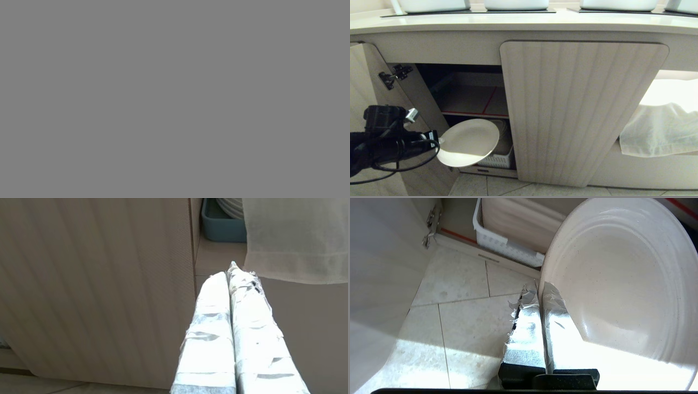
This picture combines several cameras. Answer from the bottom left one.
Find the depth of the spot at pixel <93, 356>. No need to be exact. Use a full sentence. The distance between the camera and the spot at pixel <93, 356> comes out to 66 centimetres.
For this image, determine the depth of the blue-grey tray at <221, 224>. No need to be exact. Use a full sentence. From where the picture was taken, the blue-grey tray at <221, 224> is about 46 centimetres away.
Quick one: depth of the spot at pixel <112, 299>? No need to be exact. Use a full sentence. The camera is separated from the spot at pixel <112, 299> by 51 centimetres.
